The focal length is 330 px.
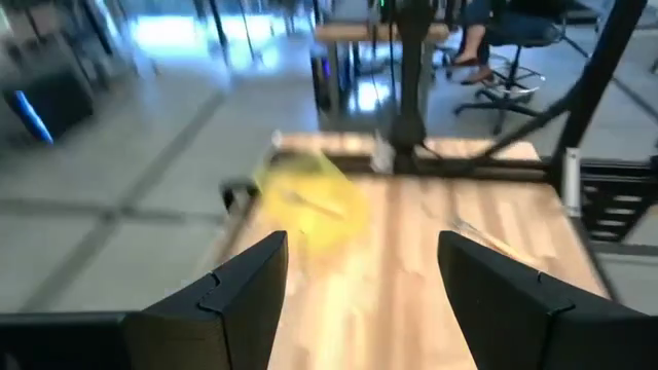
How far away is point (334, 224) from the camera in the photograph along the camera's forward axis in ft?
2.367

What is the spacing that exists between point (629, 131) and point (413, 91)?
263.4 cm

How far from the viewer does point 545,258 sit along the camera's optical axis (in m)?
0.650

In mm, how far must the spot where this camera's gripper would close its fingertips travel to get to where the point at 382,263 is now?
583

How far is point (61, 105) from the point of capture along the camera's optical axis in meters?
2.804

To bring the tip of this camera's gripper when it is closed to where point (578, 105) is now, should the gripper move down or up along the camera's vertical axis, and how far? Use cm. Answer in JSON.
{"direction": "up", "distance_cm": 19.1}

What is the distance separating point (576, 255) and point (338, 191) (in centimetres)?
51.2

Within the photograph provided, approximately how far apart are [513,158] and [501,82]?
220.3 cm

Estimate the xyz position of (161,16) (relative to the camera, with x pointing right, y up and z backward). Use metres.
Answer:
(-2.397, 2.409, -4.636)

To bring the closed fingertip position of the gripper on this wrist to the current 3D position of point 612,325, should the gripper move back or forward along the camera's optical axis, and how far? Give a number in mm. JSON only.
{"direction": "back", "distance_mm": 62}

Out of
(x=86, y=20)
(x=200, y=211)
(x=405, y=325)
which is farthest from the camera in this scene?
(x=86, y=20)

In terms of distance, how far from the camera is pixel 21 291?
5.581 ft

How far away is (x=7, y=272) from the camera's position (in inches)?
70.97

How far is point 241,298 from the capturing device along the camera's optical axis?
0.217ft

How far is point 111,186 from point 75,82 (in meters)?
1.266

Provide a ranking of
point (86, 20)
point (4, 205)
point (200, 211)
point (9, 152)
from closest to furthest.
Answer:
point (200, 211) → point (4, 205) → point (9, 152) → point (86, 20)

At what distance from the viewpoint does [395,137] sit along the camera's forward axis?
80.7 cm

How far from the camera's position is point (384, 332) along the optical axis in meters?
0.562

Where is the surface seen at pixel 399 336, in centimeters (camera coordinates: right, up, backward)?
(11.2, -24.9, -55.6)

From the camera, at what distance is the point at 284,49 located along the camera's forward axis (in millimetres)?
4278

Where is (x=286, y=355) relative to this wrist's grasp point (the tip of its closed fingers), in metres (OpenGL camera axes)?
(-0.086, -0.256, -0.436)

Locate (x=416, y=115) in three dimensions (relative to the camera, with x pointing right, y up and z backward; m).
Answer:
(0.197, 0.169, -0.774)

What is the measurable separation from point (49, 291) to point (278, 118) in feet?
6.399

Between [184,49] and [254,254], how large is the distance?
518.6cm

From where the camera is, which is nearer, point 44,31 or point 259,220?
point 259,220

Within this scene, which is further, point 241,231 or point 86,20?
point 86,20

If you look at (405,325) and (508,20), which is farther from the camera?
(508,20)
